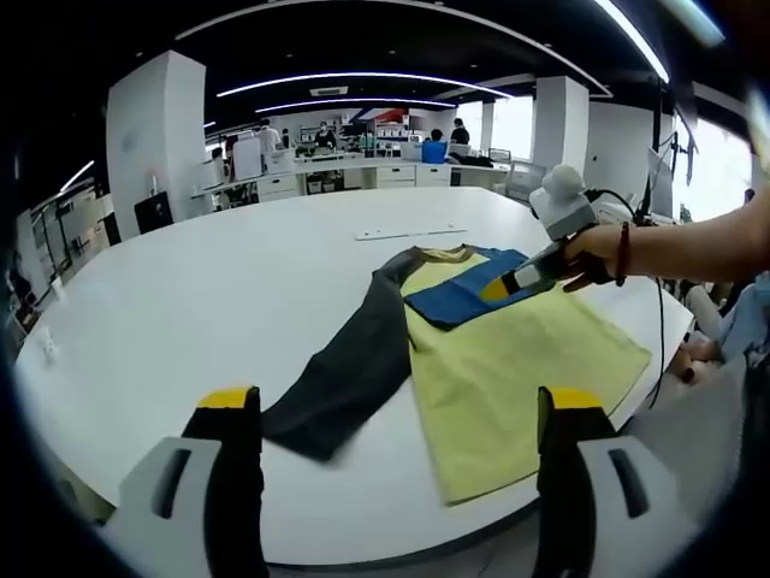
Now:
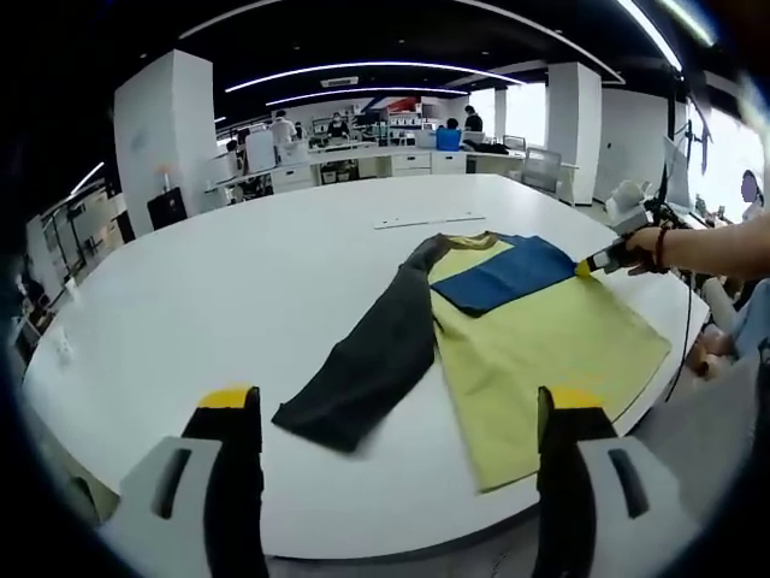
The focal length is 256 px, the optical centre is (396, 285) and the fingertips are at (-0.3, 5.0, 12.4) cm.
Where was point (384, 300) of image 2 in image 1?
[361, 312]
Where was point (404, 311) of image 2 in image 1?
[381, 322]
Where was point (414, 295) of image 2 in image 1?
[390, 307]
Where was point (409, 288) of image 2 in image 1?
[385, 300]
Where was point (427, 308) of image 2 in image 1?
[402, 320]
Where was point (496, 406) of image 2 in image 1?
[463, 419]
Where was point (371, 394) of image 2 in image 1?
[347, 404]
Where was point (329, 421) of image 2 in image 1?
[308, 429]
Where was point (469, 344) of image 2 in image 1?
[438, 358]
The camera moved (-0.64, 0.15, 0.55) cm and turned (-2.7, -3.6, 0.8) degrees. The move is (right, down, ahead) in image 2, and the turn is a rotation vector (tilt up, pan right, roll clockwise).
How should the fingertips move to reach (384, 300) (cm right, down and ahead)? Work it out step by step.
In image 1: (361, 312)
Lens distortion: small
Without the rotation = (361, 312) rotated by (2.7, 3.6, -0.8) degrees = (378, 300)
Disparity in x = 378 - 384 = -6 px, too small to triangulate
Estimated depth ≈ 34.6 cm
Right of the camera = (x - centre x) × depth / focal length = (384 - 396) × 34.6 / 256 = -1.6 cm
Down from the camera = (y - centre y) × depth / focal length = (300 - 285) × 34.6 / 256 = 2.0 cm
From the fingertips = (right, down, depth) - fingertips = (-1.6, 2.0, 34.6) - (-0.3, 5.0, 12.4) = (-1.3, -3.0, 22.2) cm
Is that point where the fingertips would close? no
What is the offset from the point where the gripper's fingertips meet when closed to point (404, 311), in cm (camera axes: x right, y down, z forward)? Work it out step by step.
In image 1: (381, 322)
Lens distortion: small
Without the rotation = (381, 322) rotated by (2.7, 3.6, -0.8) degrees = (398, 310)
Disparity in x = 398 - 404 = -6 px, too small to triangulate
Estimated depth ≈ 32.4 cm
Right of the camera = (x - centre x) × depth / focal length = (404 - 396) × 32.4 / 256 = 1.0 cm
Down from the camera = (y - centre y) × depth / focal length = (311 - 285) × 32.4 / 256 = 3.3 cm
From the fingertips = (right, down, depth) - fingertips = (1.0, 3.3, 32.4) - (-0.3, 5.0, 12.4) = (1.3, -1.7, 20.0) cm
Is that point where the fingertips would close? no
